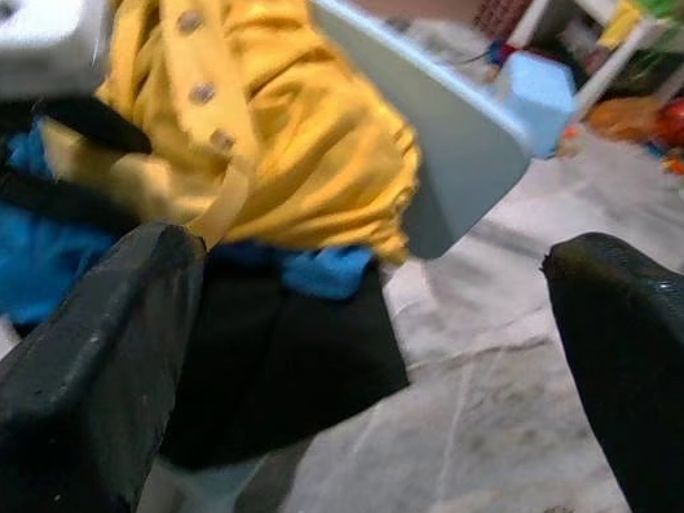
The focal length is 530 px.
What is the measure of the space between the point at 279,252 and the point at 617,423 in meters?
0.26

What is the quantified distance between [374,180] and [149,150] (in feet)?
0.48

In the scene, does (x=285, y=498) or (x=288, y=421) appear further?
(x=285, y=498)

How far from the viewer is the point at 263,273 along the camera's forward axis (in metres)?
0.33

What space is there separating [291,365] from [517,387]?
892 mm

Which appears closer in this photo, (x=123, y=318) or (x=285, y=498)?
(x=123, y=318)

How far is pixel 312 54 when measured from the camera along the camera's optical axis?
356 mm

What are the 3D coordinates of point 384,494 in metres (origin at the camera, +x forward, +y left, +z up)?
(0.883, -0.070, -0.389)

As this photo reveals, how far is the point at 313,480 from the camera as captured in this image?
864 mm

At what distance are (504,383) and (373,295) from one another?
32.93 inches

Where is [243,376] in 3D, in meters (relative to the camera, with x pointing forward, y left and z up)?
(0.311, 0.057, -0.070)

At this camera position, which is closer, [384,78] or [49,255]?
[49,255]

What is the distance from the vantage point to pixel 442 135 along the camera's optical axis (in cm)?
50.0

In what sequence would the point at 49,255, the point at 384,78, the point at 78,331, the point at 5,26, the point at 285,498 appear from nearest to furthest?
the point at 78,331
the point at 5,26
the point at 49,255
the point at 384,78
the point at 285,498

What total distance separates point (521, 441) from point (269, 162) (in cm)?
89.8

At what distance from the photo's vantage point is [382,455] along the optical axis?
3.009 ft

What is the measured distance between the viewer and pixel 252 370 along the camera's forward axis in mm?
310

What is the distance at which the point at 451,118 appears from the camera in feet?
1.61

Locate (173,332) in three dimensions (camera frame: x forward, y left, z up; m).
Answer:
(0.087, 0.027, -0.012)

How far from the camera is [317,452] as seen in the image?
2.915 ft

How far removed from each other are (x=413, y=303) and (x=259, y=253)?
83.1 centimetres

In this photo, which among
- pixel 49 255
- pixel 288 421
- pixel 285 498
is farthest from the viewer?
pixel 285 498

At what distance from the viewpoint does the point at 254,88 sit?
12.53 inches
